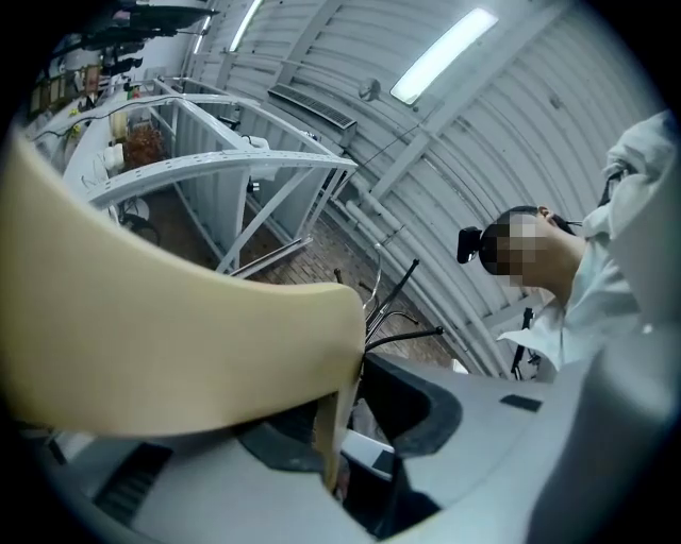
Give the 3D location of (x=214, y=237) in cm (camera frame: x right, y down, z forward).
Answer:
(-68.1, -19.9, 70.7)

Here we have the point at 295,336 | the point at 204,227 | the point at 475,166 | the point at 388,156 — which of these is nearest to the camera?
the point at 295,336

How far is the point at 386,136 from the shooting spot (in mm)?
1260

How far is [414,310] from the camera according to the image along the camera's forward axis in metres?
1.558

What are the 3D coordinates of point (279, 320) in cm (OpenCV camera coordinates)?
(-2.6, 1.8, 6.1)

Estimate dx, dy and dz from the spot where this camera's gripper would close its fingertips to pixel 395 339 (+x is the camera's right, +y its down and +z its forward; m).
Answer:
(0.135, 0.124, 0.302)

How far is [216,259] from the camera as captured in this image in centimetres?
78.4

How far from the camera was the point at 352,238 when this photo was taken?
5.317 feet

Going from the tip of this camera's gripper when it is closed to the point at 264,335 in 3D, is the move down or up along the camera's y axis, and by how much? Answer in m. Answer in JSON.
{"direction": "up", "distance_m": 0.030}

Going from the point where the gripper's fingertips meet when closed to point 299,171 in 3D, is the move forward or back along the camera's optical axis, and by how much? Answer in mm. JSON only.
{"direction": "forward", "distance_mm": 422}

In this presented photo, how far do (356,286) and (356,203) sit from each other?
853mm

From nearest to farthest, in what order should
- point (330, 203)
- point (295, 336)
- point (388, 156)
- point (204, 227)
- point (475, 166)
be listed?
1. point (295, 336)
2. point (204, 227)
3. point (475, 166)
4. point (388, 156)
5. point (330, 203)

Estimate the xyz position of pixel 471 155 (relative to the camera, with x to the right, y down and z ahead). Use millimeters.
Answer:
(1134, -1056, 992)

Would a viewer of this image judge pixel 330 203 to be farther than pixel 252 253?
Yes

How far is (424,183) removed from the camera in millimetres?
1336

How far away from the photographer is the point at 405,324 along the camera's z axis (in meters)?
1.369

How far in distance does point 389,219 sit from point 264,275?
105.8 centimetres

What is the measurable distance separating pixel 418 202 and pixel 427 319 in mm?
1241

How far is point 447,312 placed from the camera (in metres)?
1.423

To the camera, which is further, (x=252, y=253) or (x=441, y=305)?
(x=441, y=305)

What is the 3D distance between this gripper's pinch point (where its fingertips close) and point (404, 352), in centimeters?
132.3

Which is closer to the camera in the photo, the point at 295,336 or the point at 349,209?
the point at 295,336

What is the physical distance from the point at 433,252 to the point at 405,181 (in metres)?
0.801

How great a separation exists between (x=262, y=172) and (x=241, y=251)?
1.706 ft

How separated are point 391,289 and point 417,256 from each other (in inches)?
15.70

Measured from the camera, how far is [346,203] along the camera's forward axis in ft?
4.841

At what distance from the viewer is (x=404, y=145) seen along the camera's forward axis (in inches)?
48.53
